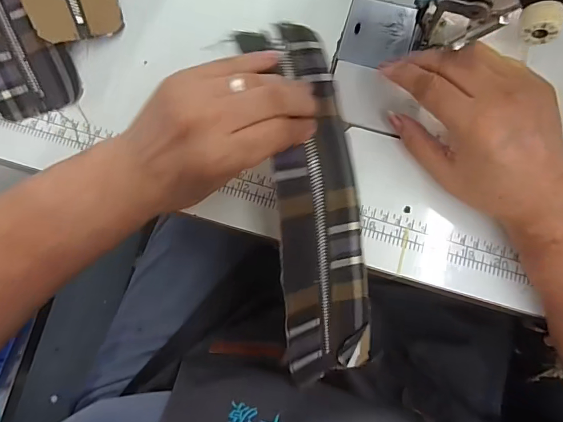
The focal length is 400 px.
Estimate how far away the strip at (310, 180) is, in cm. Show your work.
Endpoints: (281, 22), (335, 369)
Physical span ~ 24.8 cm
Apparent span = sqrt((335 - 281)**2 + (369 - 22)**2) = 351 px
Distance from the camera = focal length * physical span / apparent span = 400 * 24.8 / 351 = 28.3 cm
